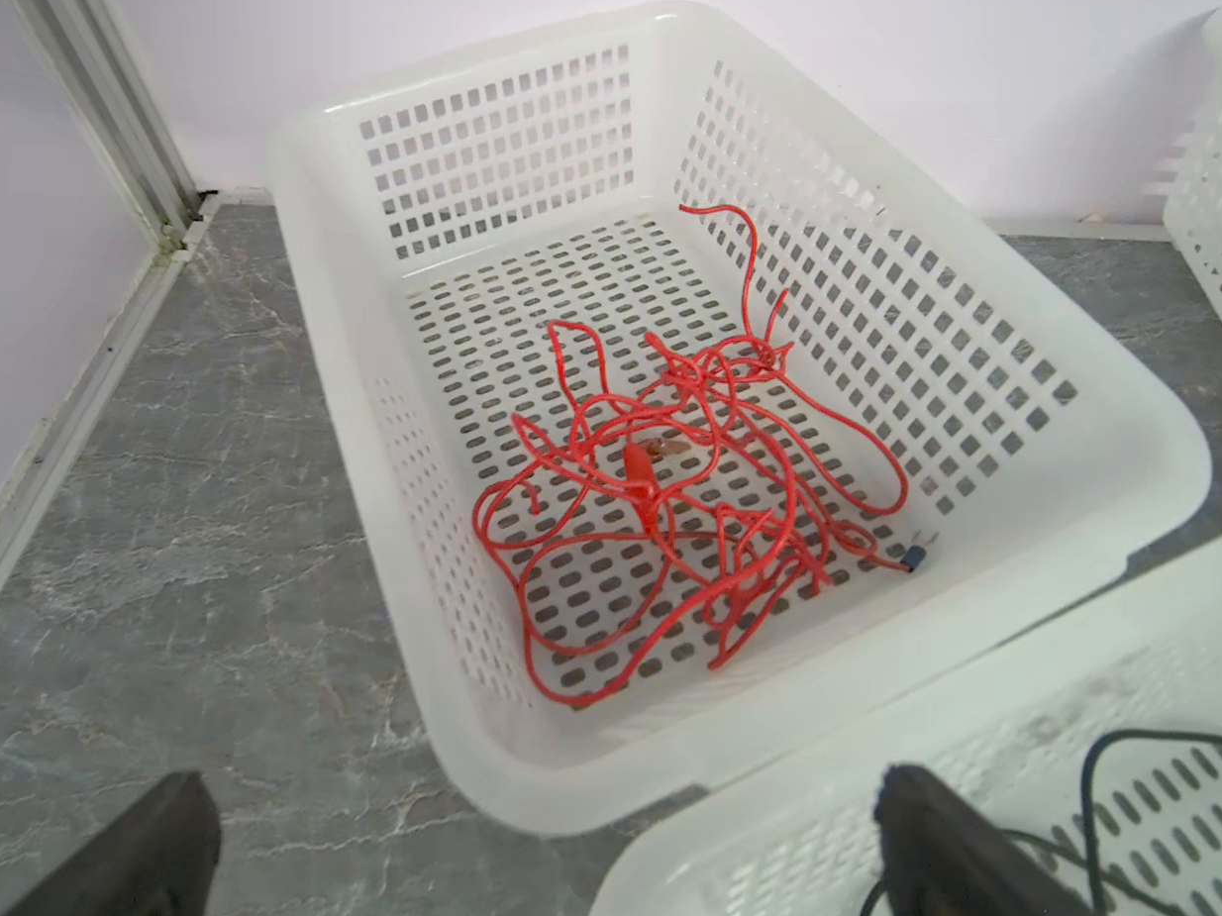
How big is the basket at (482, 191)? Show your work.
Real size ≈ 26.5 cm
Edges: (356, 498), (1030, 266)
Apparent size = √((1030 - 356)² + (498 - 266)²) = 713 px
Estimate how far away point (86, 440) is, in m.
0.374
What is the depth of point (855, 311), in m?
0.324
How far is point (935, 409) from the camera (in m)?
0.297
